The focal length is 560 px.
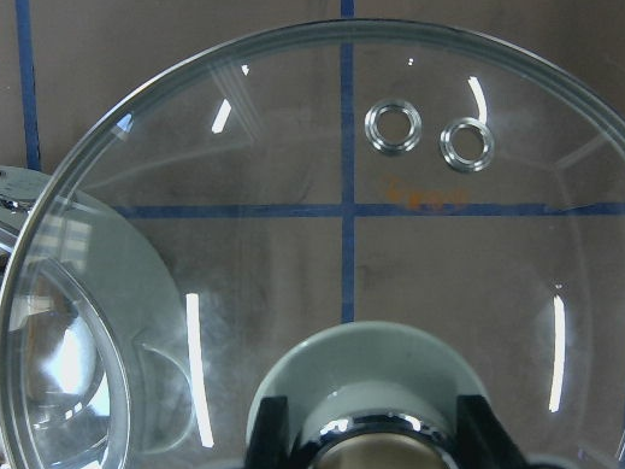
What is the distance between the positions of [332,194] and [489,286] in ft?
0.464

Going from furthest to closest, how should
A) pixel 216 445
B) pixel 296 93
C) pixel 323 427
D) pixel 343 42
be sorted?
1. pixel 296 93
2. pixel 216 445
3. pixel 343 42
4. pixel 323 427

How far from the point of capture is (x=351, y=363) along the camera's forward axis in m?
0.151

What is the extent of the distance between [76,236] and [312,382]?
0.109m

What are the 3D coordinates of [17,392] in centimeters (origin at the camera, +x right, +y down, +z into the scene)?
(-9.7, 5.2, 18.9)

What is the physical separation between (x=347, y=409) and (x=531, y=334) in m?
0.318

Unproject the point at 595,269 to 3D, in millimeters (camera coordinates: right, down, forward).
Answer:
(203, 25, 392)

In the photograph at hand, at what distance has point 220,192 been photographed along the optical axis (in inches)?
15.70

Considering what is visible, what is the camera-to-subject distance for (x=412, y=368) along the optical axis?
150 mm

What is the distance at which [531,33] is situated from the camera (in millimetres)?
399

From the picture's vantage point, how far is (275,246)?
1.434 ft

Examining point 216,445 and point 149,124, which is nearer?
point 149,124

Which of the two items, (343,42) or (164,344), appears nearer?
(343,42)

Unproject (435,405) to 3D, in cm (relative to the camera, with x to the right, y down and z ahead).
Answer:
(3.2, 4.5, 14.6)

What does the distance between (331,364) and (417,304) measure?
30.1 cm

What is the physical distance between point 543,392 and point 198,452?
24.1 centimetres

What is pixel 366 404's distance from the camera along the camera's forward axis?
0.451 ft

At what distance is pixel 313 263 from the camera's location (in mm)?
439

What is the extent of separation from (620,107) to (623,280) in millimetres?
130

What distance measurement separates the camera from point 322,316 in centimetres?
44.6

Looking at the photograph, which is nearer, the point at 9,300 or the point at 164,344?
the point at 9,300

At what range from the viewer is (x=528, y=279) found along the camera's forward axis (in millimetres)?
417

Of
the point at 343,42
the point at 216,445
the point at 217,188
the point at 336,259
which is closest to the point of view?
the point at 343,42
